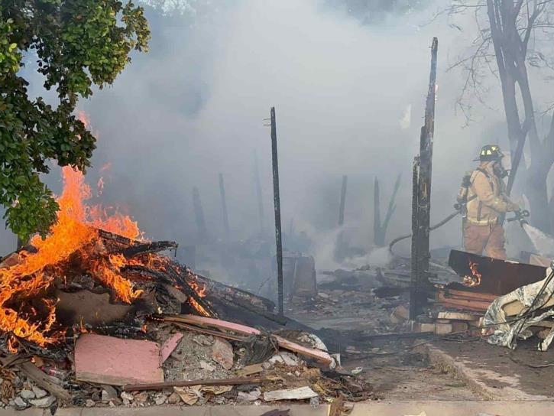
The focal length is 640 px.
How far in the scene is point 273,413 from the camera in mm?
6325

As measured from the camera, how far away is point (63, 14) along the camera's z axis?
567cm

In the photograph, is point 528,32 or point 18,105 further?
point 528,32

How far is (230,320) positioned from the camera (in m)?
8.73

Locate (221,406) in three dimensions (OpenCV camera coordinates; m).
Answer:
(-0.55, 1.99, 6.49)

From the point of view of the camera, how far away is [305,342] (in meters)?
8.24

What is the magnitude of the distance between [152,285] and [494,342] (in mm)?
4753

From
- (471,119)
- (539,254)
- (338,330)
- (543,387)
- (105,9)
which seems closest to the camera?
(105,9)

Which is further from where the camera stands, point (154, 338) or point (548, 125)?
point (548, 125)

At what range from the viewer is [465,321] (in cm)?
999

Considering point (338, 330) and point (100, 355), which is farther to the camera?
point (338, 330)

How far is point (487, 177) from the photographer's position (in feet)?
40.8

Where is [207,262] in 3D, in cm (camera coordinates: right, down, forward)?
(-198, 156, 1855)

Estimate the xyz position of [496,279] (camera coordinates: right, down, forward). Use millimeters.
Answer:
(3619, 1180, 10429)

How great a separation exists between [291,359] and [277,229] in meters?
4.93

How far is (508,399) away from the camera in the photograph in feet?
21.1

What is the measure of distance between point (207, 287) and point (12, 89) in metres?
4.77

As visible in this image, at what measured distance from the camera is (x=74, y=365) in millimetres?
6798

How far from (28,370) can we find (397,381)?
13.6ft

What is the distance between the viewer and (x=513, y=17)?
1666cm

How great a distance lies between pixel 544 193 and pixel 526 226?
9.37ft

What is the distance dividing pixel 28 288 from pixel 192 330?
1.83 metres

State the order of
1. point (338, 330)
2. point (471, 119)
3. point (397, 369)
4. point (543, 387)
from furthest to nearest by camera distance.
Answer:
point (471, 119), point (338, 330), point (397, 369), point (543, 387)
